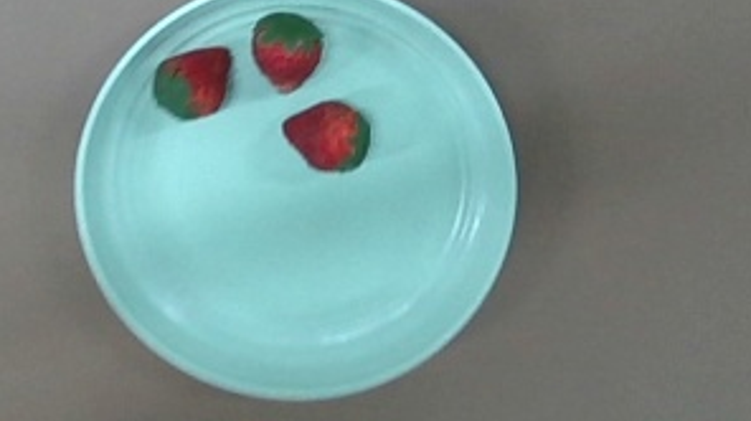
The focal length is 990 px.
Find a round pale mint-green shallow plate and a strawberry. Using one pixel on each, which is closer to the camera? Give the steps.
Round pale mint-green shallow plate: at (287, 280), depth ≈ 47.3 cm
Strawberry: at (326, 133), depth ≈ 42.9 cm
Compare the depths: 42.9 < 47.3
Answer: strawberry
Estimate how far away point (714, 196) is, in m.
0.46
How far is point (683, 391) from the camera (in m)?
0.49
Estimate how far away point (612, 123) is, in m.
0.46
